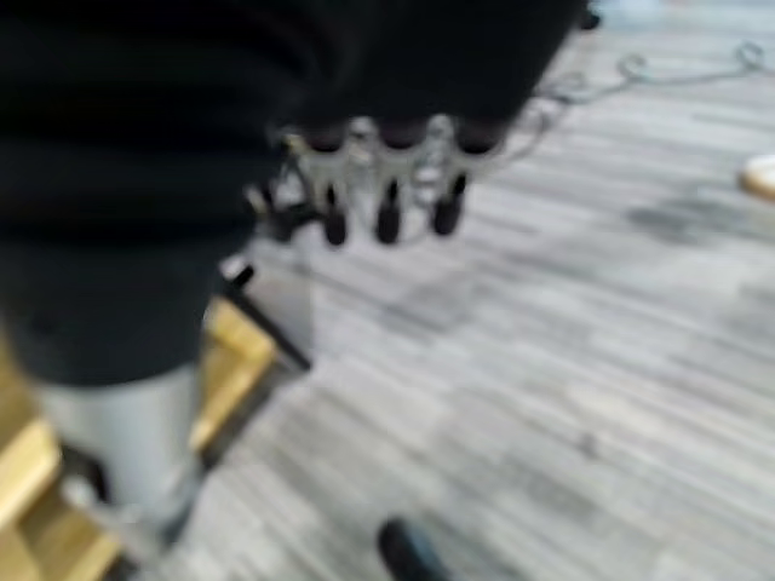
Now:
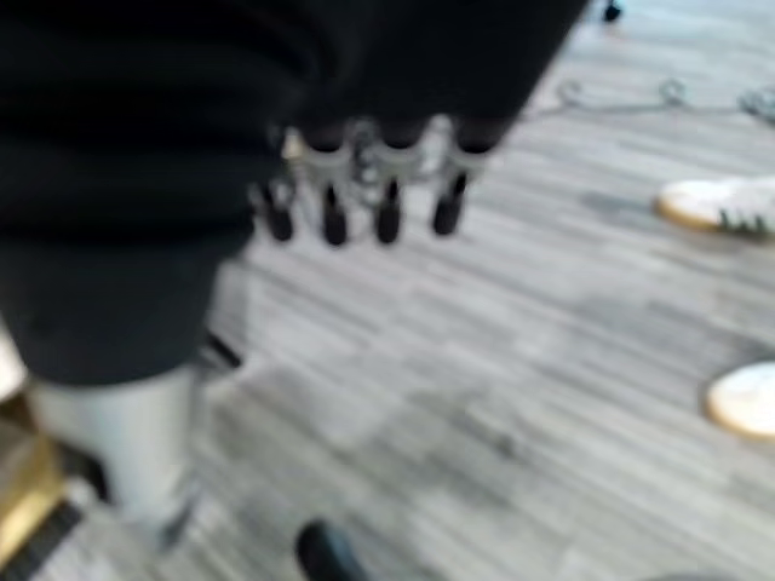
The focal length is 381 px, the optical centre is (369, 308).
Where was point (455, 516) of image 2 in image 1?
[538, 517]
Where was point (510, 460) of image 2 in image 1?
[594, 460]
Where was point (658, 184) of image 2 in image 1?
[742, 158]
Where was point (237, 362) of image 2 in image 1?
[308, 365]
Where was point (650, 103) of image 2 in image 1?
[726, 70]
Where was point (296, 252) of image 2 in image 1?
[353, 253]
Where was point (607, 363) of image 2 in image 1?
[697, 357]
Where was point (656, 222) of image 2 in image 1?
[744, 200]
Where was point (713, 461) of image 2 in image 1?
out of view
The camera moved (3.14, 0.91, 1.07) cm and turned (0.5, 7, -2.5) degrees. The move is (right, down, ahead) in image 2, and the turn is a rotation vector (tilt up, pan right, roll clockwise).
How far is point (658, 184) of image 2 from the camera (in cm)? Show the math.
Same point in image 1: (742, 158)
Lens distortion: small
Without the rotation = (742, 158) rotated by (-0.5, -7, 2.5) degrees = (665, 191)
Parallax in x = 665 - 658 = 7 px, too small to triangulate
Estimated depth ≈ 87.7 cm
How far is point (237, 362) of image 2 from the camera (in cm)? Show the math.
Same point in image 1: (308, 365)
Lens distortion: small
Without the rotation = (308, 365) rotated by (-0.5, -7, 2.5) degrees = (256, 366)
Parallax in x = 256 - 237 = 19 px
Pixels from centre = 256 - 369 = -113 px
Depth = (focal length · move right - pixels from centre · move ahead) / parallax = (381 · 3.14 - (-113) · 1.07) / 19 = (1196.34 - (-120.91)) / 19 = 1317.25 / 19 = 69.3 cm
